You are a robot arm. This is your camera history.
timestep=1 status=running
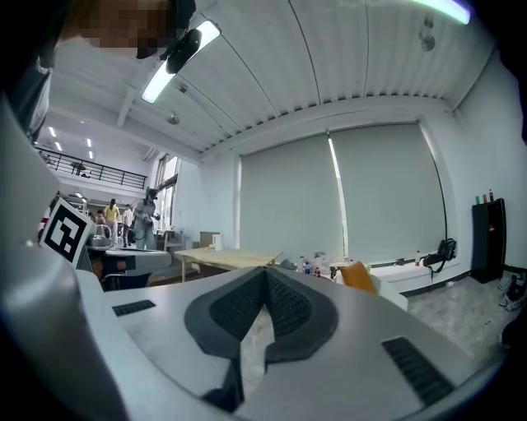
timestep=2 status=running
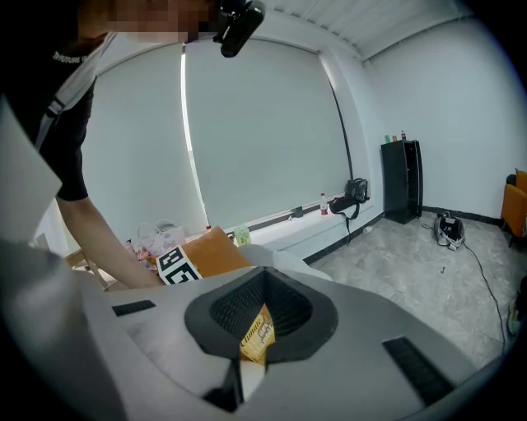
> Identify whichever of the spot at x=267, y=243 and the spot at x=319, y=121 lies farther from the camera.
Ranking the spot at x=267, y=243 and the spot at x=319, y=121 by depth, the farther comes out as the spot at x=319, y=121.
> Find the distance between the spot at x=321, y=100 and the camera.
Looking through the camera, the spot at x=321, y=100 is about 1.13 m away.
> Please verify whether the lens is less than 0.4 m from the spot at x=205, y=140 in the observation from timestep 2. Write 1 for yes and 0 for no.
0
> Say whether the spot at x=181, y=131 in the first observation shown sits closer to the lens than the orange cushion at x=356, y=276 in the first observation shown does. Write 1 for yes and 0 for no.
0
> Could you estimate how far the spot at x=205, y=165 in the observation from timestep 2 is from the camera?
From the lens, the spot at x=205, y=165 in the observation from timestep 2 is about 0.85 m away.
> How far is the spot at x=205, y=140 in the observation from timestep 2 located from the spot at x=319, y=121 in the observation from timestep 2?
A string stretched from the spot at x=205, y=140 in the observation from timestep 2 to the spot at x=319, y=121 in the observation from timestep 2 would measure 1.17 m.
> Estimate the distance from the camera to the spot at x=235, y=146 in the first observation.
The spot at x=235, y=146 in the first observation has a depth from the camera of 2.44 m.
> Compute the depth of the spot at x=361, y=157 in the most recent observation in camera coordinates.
The camera is separated from the spot at x=361, y=157 in the most recent observation by 1.24 m.
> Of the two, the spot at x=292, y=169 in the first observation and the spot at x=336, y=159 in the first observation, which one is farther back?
For the spot at x=292, y=169 in the first observation versus the spot at x=336, y=159 in the first observation, the deeper object is the spot at x=292, y=169 in the first observation.
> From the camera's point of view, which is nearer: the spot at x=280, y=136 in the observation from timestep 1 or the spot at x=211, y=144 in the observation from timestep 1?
Looking at the spot at x=280, y=136 in the observation from timestep 1 and the spot at x=211, y=144 in the observation from timestep 1, the camera sits closer to the spot at x=280, y=136 in the observation from timestep 1.
